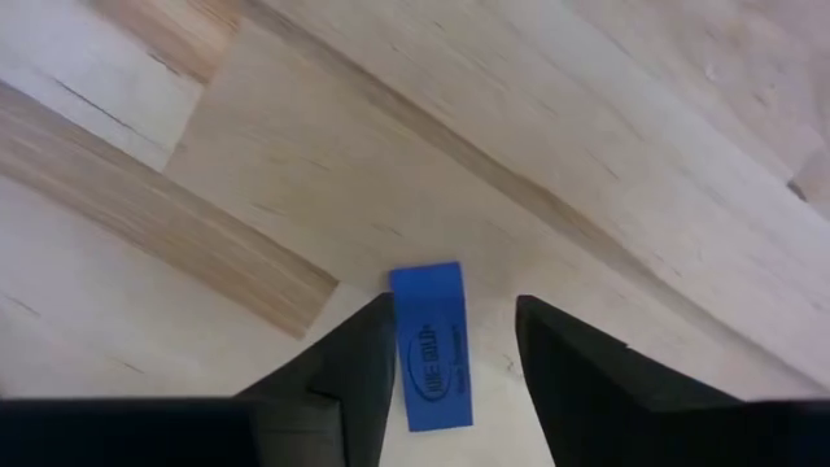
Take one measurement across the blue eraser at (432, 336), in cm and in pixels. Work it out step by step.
True size ≈ 4.7 cm
Endpoints: (424, 266), (443, 427)
Apparent size = √((443 − 424)² + (427 − 266)²) = 162 px
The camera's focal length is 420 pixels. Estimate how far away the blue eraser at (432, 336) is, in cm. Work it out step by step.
Depth = focal length × true size ÷ apparent size = 420 × 4.7 ÷ 162 = 12.2 cm
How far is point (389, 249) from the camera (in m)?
0.110
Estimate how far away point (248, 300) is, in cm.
11.3
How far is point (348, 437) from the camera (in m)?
0.063
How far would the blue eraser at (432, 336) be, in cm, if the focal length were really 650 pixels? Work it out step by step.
Depth = focal length × true size ÷ apparent size = 650 × 4.7 ÷ 162 = 18.9 cm
